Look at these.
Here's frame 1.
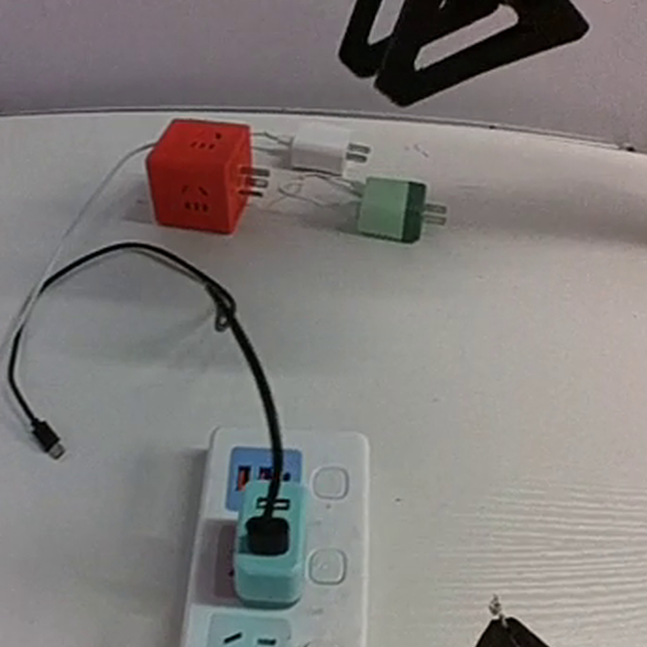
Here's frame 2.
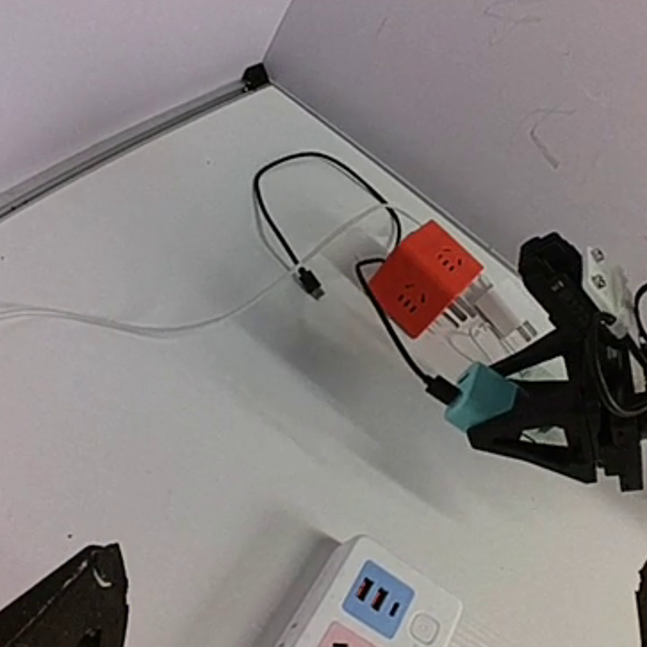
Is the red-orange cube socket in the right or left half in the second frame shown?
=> right
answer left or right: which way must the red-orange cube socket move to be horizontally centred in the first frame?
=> right
